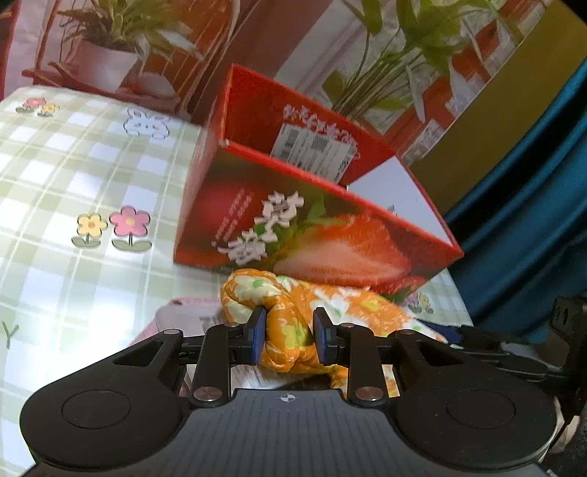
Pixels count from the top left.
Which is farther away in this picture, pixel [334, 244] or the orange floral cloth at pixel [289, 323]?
Pixel [334, 244].
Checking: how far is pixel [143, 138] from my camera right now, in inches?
11.9 inches.
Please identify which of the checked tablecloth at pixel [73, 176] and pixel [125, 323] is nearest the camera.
Pixel [125, 323].
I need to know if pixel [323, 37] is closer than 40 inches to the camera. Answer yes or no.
Yes.
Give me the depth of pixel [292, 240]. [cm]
22.0 centimetres.
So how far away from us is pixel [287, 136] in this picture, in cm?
37.5 centimetres.
